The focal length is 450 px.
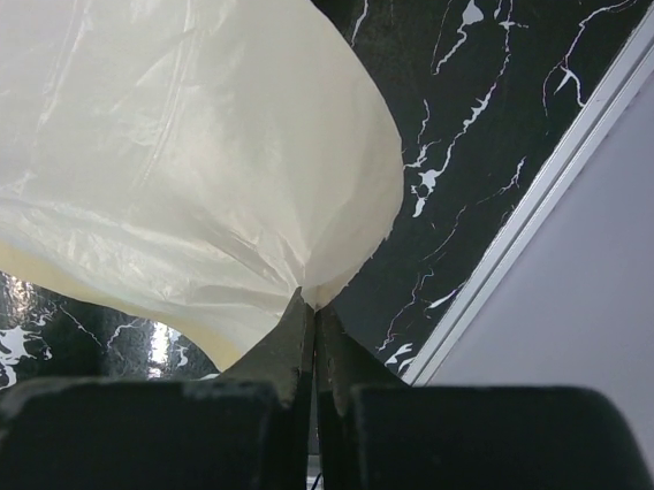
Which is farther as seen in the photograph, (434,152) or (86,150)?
(434,152)

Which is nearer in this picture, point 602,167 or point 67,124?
point 67,124

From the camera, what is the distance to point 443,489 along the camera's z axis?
0.029m

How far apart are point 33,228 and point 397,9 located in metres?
0.179

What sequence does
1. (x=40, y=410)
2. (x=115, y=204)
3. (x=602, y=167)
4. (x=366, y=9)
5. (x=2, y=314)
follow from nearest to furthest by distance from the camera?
(x=40, y=410) → (x=366, y=9) → (x=115, y=204) → (x=602, y=167) → (x=2, y=314)

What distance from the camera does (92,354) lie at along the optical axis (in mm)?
266

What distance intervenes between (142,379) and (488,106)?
0.253 metres

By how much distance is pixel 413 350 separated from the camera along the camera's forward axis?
293 mm

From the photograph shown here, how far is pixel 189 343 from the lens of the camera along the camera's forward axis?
0.267 m

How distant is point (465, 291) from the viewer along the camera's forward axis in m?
0.264

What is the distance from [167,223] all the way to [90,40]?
75 millimetres

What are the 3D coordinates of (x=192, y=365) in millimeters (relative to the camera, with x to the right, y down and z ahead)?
(-84, 75, 280)

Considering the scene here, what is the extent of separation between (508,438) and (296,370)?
0.055 m

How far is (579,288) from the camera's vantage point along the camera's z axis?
0.248 m

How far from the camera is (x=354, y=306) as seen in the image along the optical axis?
262 mm

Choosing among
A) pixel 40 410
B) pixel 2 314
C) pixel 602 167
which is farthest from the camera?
pixel 2 314

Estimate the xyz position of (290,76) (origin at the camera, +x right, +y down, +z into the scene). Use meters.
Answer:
(-0.013, -0.061, 0.163)

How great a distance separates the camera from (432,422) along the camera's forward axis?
3.2 cm

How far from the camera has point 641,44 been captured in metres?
0.184

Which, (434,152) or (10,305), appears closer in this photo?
(434,152)

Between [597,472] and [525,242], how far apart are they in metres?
0.234

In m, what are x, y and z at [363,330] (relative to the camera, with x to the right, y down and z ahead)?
(0.022, 0.052, 0.276)

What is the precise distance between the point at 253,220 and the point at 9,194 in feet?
0.362
